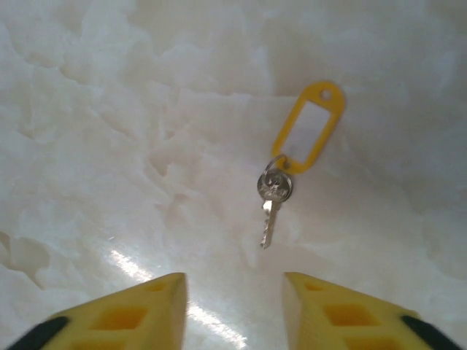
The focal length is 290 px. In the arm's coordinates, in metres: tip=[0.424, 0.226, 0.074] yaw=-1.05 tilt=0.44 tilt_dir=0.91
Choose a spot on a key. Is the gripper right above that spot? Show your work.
Key: at (268, 208)
Where the gripper would land: (254, 238)
Error right in the picture ≈ 0.007 m
Error up in the picture ≈ 0.017 m
Picture right, in the arm's axes = (cos(yaw), sin(yaw)) = (cos(-1.05), sin(-1.05)) = (0.498, -0.867)
Picture up, in the arm's axes = (-sin(yaw), cos(yaw)) = (0.867, 0.498)
Move = error right · picture right + error up · picture up = 0.007 · (0.498, -0.867) + 0.017 · (0.867, 0.498) = (0.018, 0.002) m
Goal = tip + move = (0.424, 0.226) + (0.018, 0.002) = (0.442, 0.228) m
Distance to move = √(0.018² + 0.002²) = 0.018 m
Lined up (within 0.02 m)? 0.018 < 0.02, so yes
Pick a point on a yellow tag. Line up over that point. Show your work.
Yellow tag: at (306, 130)
Where the gripper would land: (254, 238)
Error right in the picture ≈ 0.026 m
Error up in the picture ≈ 0.058 m
Picture right, in the arm's axes = (cos(yaw), sin(yaw)) = (cos(-1.05), sin(-1.05)) = (0.498, -0.867)
Picture up, in the arm's axes = (-sin(yaw), cos(yaw)) = (0.867, 0.498)
Move = error right · picture right + error up · picture up = 0.026 · (0.498, -0.867) + 0.058 · (0.867, 0.498) = (0.063, 0.006) m
Goal = tip + move = (0.424, 0.226) + (0.063, 0.006) = (0.487, 0.232) m
Distance to move = √(0.063² + 0.006²) = 0.063 m
Lined up already (within 0.02 m)? 0.063 ≥ 0.02, so no
